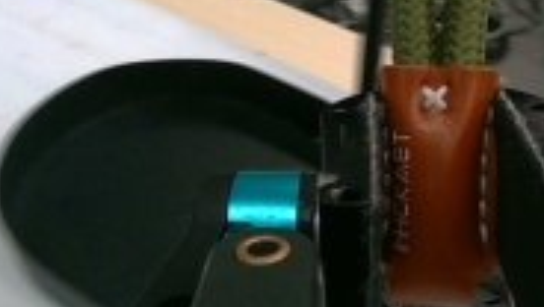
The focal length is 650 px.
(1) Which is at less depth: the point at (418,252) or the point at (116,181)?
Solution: The point at (418,252).
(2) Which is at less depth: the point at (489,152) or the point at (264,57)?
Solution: The point at (489,152).
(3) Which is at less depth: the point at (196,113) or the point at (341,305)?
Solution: The point at (341,305).
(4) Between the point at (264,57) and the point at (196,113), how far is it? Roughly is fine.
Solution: About 74 millimeters.
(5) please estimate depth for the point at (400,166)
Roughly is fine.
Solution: About 105 millimeters.
